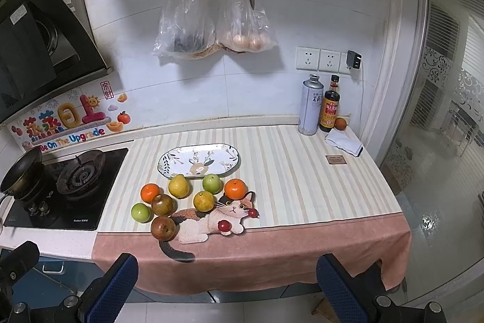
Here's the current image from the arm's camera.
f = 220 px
The oval patterned plate located at (x=190, y=162): how long? No need to be exact. Reply in plain English.
Answer: From one end to the other, the oval patterned plate located at (x=190, y=162) is roughly 0.28 meters.
Between the spray can located at (x=312, y=89) and the cloth located at (x=337, y=138), which is at greater depth? Reply in plain English.
Answer: When the spray can located at (x=312, y=89) and the cloth located at (x=337, y=138) are compared by camera distance, the farther is the cloth.
